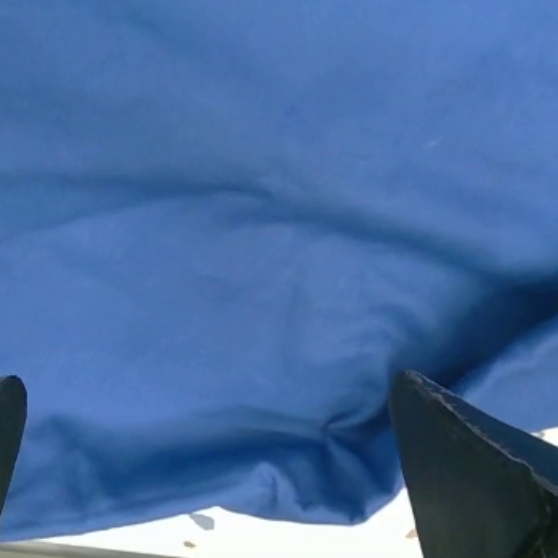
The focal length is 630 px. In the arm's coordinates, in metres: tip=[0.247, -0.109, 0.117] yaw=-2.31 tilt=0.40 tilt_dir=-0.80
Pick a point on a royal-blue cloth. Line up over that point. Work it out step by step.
Royal-blue cloth: at (194, 161)
Spot straight below the gripper: (211, 231)
Offset right in the image: about -0.006 m
Offset up in the image: about 0.027 m
Image right, in the arm's axes = (cos(yaw), sin(yaw)) = (cos(-2.31), sin(-2.31)) = (-0.674, -0.739)
Image up, in the arm's axes = (-sin(yaw), cos(yaw)) = (0.739, -0.674)
Move = offset right * image right + offset up * image up = -0.006 * (-0.674, -0.739) + 0.027 * (0.739, -0.674) = (0.024, -0.014) m
Goal = tip + move = (0.247, -0.109) + (0.024, -0.014) = (0.271, -0.123) m
Length of the move = sqrt(0.024^2 + (-0.014)^2) = 0.028 m
Lined up already (within 0.02 m)? 0.028 >= 0.02, so no
